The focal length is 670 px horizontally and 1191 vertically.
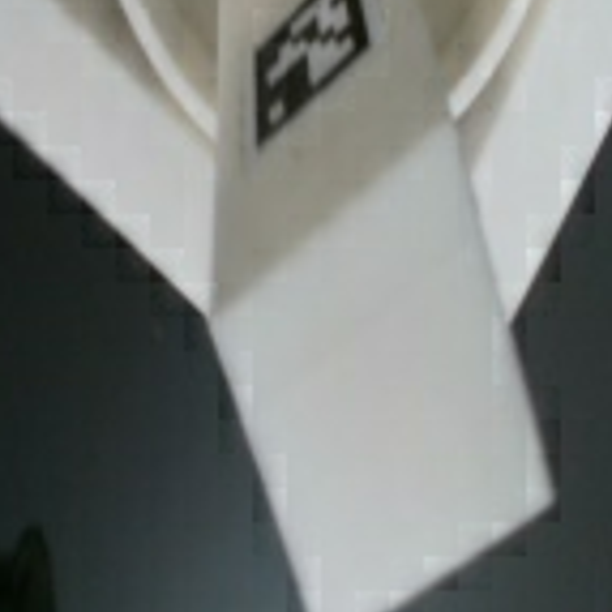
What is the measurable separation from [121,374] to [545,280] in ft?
0.398

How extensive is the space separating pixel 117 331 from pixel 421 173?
0.430 ft

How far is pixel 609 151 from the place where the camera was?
0.586ft

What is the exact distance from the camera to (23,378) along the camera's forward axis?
7.82 inches

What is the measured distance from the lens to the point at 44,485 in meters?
0.208

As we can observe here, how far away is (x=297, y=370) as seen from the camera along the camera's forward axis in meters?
0.090

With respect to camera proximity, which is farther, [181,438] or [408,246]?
[181,438]

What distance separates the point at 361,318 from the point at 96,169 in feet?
0.275

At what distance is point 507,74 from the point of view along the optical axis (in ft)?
0.479

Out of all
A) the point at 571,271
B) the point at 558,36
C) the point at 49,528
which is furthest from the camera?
the point at 49,528

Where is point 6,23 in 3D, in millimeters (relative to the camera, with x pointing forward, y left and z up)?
(142, 64, 34)

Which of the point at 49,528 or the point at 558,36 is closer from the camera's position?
the point at 558,36

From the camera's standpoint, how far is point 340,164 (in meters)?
0.090

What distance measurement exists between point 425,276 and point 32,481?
0.525 ft

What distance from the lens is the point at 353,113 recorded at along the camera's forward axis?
9.4 cm

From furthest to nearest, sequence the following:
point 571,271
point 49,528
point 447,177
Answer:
1. point 49,528
2. point 571,271
3. point 447,177

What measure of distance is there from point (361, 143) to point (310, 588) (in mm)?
37

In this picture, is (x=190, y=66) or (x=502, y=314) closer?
(x=502, y=314)

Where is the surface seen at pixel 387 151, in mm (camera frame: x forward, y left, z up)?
(85, -10, 11)

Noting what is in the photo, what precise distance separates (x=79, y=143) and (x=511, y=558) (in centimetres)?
14.4

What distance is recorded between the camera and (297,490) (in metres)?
0.095

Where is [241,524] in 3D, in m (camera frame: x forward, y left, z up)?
(0.210, 0.020, -0.038)

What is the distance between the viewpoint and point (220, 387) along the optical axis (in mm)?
198
